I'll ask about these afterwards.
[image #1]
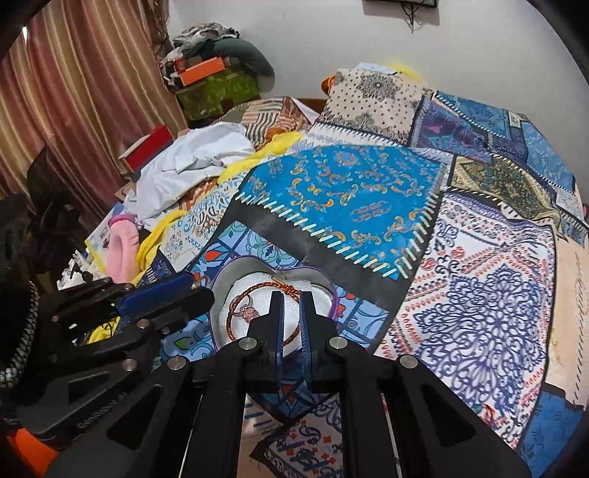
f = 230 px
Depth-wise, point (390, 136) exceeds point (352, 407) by 35.0 cm.
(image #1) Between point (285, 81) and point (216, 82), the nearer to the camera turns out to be point (216, 82).
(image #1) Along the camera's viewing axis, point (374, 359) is 7.2 cm out.
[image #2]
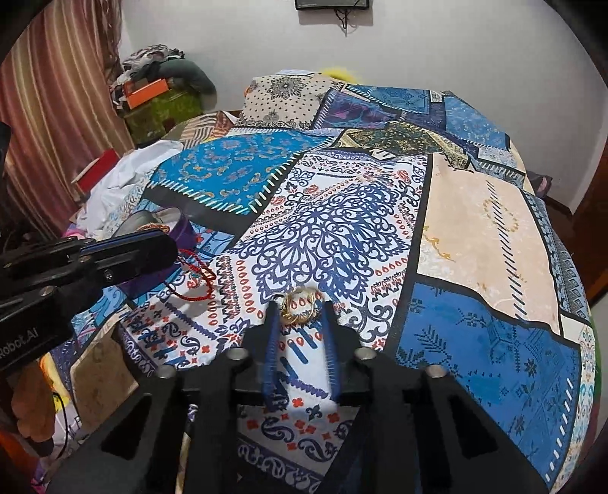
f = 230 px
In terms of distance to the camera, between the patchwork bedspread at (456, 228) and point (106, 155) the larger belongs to point (106, 155).
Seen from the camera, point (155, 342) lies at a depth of 11.6 cm.
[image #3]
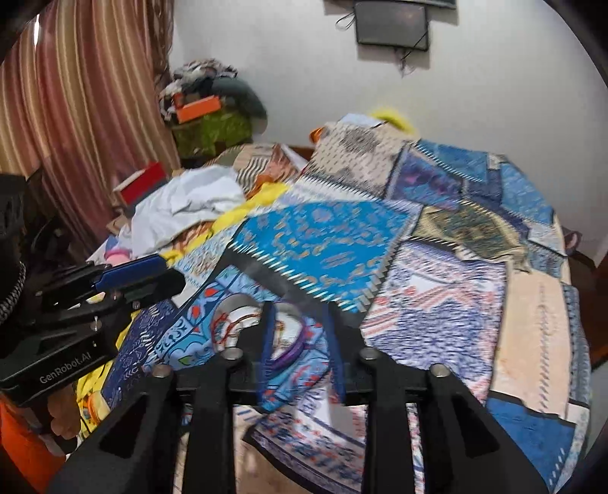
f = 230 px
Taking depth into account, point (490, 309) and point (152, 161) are 194.9 cm apart.
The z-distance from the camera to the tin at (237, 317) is 24.5 cm.
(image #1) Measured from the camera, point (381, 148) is 31.0 cm away.
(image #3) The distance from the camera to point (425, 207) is 41.0 cm.
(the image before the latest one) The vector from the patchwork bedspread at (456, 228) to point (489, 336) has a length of 10.2 cm.
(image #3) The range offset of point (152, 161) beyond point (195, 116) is 23.3 cm.
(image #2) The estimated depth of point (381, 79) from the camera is 102.3 cm.
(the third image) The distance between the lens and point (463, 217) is 36.7 cm.
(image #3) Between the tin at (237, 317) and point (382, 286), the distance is 17.4 cm.
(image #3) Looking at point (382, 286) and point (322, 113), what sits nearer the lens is point (382, 286).
